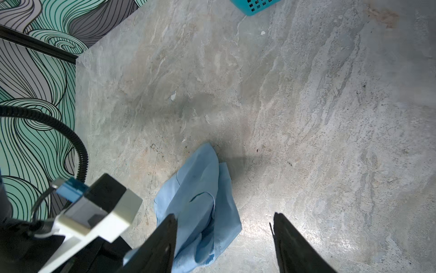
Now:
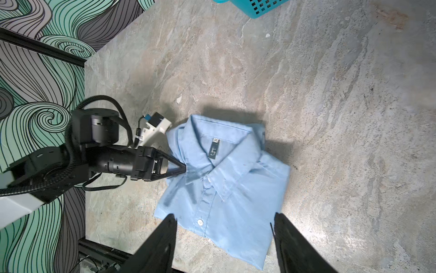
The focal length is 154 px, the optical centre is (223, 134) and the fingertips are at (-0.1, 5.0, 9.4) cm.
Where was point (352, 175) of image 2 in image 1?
[345, 171]
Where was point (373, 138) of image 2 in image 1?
[365, 133]
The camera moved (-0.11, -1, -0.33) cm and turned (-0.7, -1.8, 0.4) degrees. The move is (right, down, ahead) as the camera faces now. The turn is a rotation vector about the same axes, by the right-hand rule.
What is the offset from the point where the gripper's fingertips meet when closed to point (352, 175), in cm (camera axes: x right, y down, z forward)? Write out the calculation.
Same point in image 1: (345, 171)
Lens distortion: small
Without the rotation = (345, 171) rotated by (0.7, 1.8, -0.4) degrees = (353, 169)
Disparity in y = 169 − 175 = -6 px, too small to triangulate
Depth by eye ≈ 22.6 cm
Right of the camera ≈ 19.0 cm
Down from the camera ≈ 5.7 cm
From the fingertips = (right, down, depth) − fingertips = (19.0, 5.7, 22.6) − (-0.1, 5.0, 9.4) = (19.1, 0.7, 13.2) cm
Between the fingers? no
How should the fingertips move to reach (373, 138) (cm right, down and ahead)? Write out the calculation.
Same point in image 1: (365, 133)
Lens distortion: small
Without the rotation = (365, 133) rotated by (0.7, 1.8, -0.4) degrees = (374, 130)
Disparity in y = 130 − 138 = -8 px, too small to triangulate
Depth by eye ≈ 21.6 cm
Right of the camera ≈ 21.2 cm
Down from the camera ≈ 0.5 cm
From the fingertips = (right, down, depth) − fingertips = (21.2, 0.5, 21.6) − (-0.1, 5.0, 9.4) = (21.3, -4.5, 12.2) cm
Between the fingers? no
